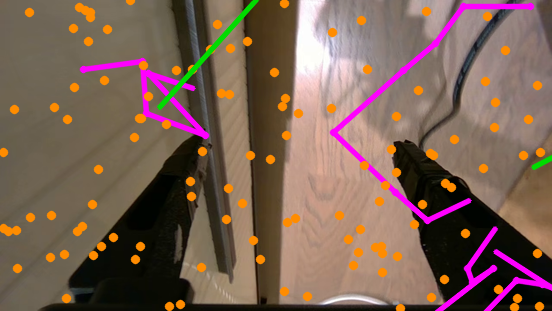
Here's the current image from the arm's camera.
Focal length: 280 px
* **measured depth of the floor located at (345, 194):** 57.5 cm
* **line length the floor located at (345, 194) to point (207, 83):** 43.4 cm
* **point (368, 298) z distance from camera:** 79.9 cm
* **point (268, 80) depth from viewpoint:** 44.9 cm
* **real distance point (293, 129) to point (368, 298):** 59.3 cm
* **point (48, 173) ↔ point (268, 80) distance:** 37.1 cm
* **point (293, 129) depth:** 49.2 cm
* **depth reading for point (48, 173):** 10.9 cm
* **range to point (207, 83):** 20.5 cm
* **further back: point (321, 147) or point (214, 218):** point (321, 147)
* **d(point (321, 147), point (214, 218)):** 27.7 cm
